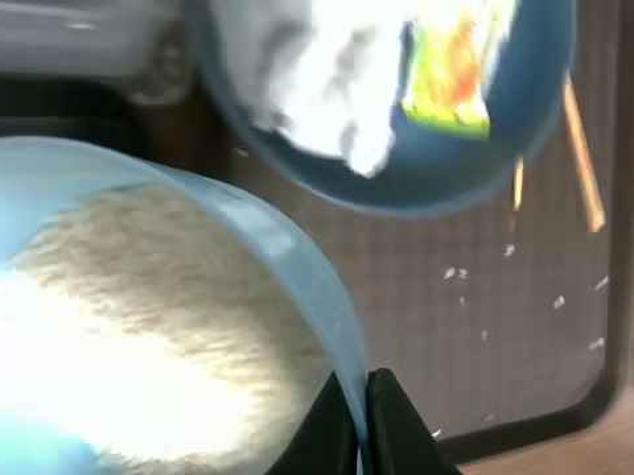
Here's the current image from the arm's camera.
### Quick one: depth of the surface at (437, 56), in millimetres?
232 millimetres, roughly.

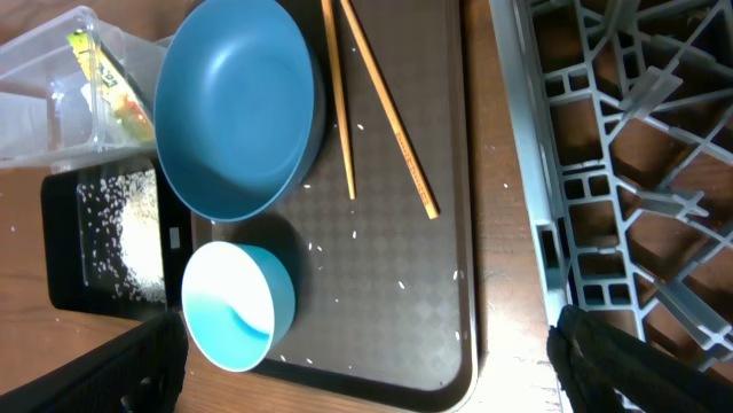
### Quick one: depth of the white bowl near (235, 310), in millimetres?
395 millimetres, roughly.

